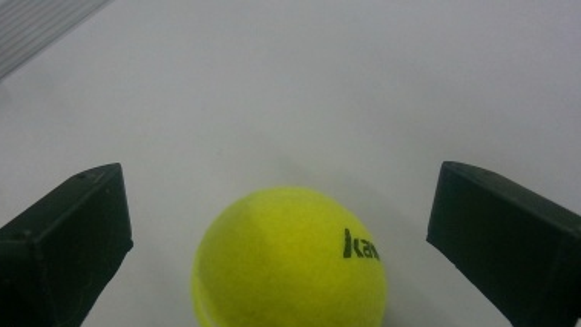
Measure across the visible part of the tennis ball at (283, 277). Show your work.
True size ≈ 6.0 cm
Endpoints: (192, 277), (384, 277)
Apparent size = 384 - 192 = 192 px
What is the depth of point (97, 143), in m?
0.213
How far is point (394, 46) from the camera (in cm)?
19.6
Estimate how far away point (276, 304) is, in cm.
8.7
